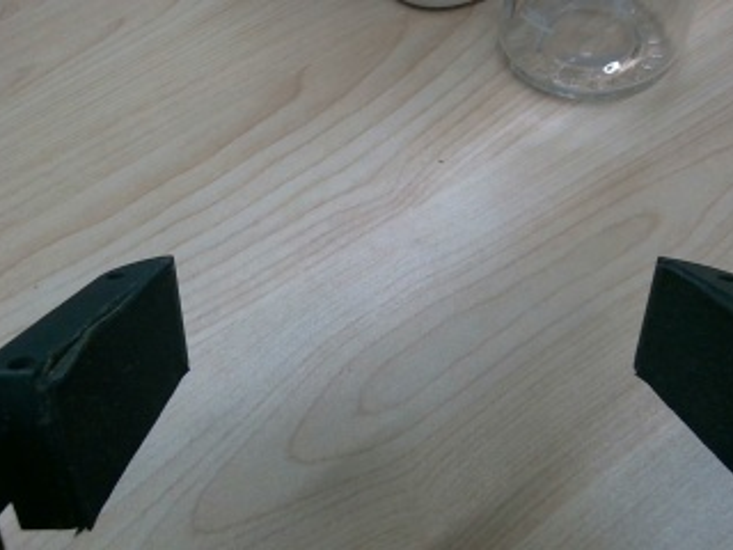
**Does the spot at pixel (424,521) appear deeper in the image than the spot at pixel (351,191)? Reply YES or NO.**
NO

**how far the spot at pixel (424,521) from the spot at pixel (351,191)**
Approx. 10.3 cm

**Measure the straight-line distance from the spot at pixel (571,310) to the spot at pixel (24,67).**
Approx. 26.1 cm

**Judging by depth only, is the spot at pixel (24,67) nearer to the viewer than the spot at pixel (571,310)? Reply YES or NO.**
NO

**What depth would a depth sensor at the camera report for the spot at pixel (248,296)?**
Approx. 15.5 cm

